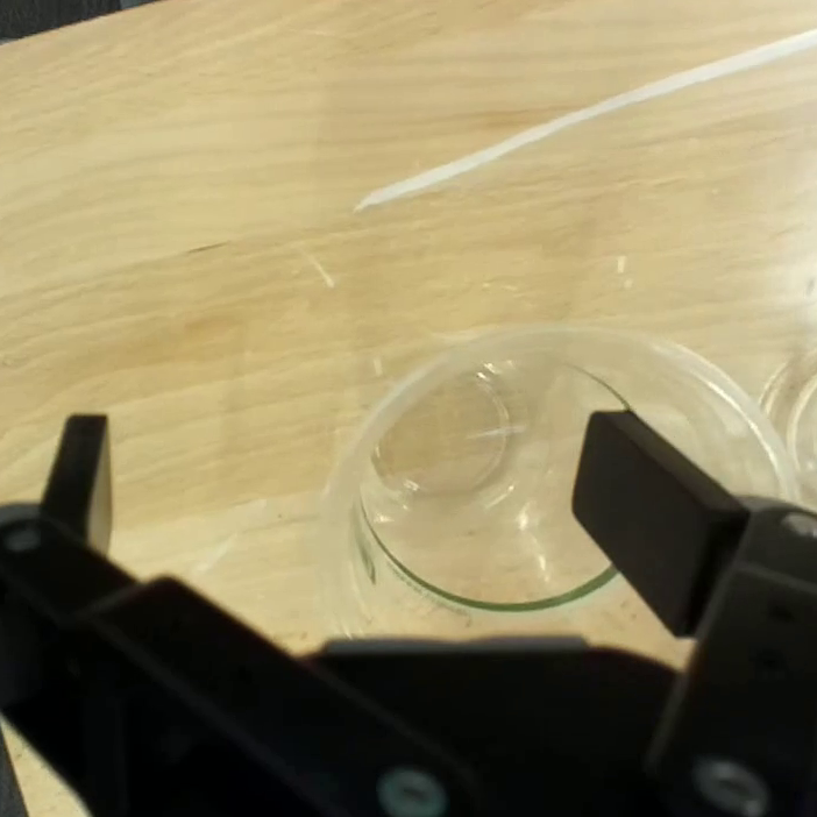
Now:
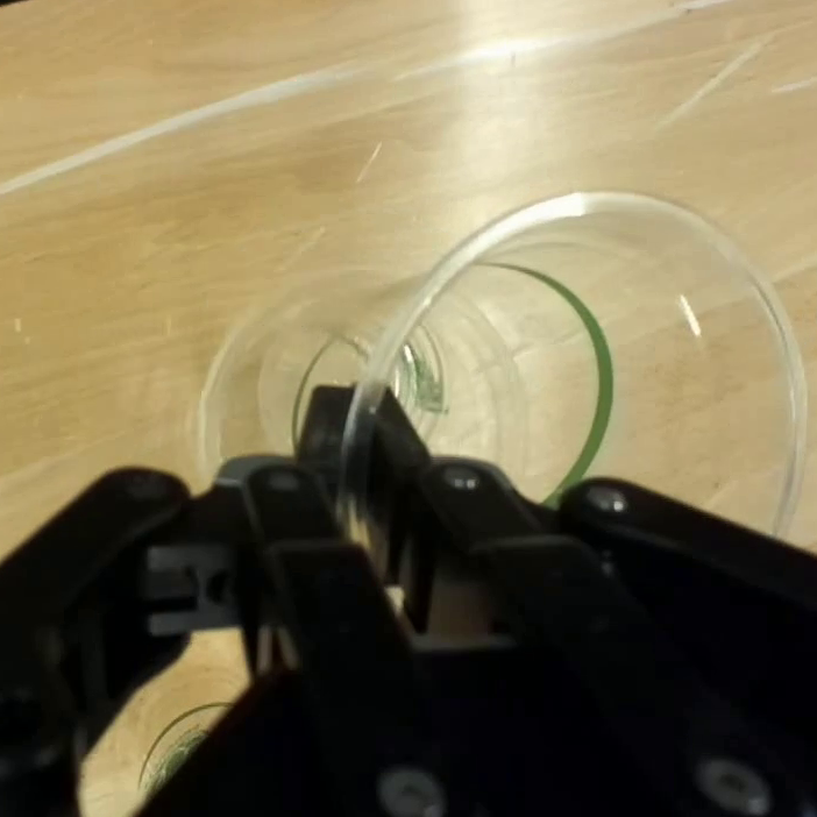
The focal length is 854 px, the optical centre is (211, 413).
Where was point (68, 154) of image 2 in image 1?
[730, 55]
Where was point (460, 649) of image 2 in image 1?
on the gripper
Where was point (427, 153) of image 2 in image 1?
out of view
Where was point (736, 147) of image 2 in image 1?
out of view
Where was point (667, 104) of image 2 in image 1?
out of view
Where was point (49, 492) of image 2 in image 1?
hidden
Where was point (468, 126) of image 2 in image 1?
out of view
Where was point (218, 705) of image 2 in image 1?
hidden
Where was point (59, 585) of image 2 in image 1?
on the gripper
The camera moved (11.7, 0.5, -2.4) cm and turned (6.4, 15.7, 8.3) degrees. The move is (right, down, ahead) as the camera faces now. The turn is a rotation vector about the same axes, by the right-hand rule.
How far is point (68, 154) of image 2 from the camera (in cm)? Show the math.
Match in image 1: (730, 55)
Lens distortion: small
Without the rotation = (730, 55) rotated by (-6.4, -15.7, -8.3) degrees = (396, 148)
Shift in x = 396 - 68 = 328 px
Pixels from centre = 396 - 211 = 185 px
Depth = (focal length * move right - pixels from centre * move ahead) / shift = (854 * 11.7 - 185 * (-2.4)) / 328 = (9991.8 - (-444)) / 328 = 10435.8 / 328 = 31.8 cm
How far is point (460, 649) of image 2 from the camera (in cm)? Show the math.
Match in image 1: it moves with the camera, so can't triangulate
Depth by eye ≈ 9.2 cm
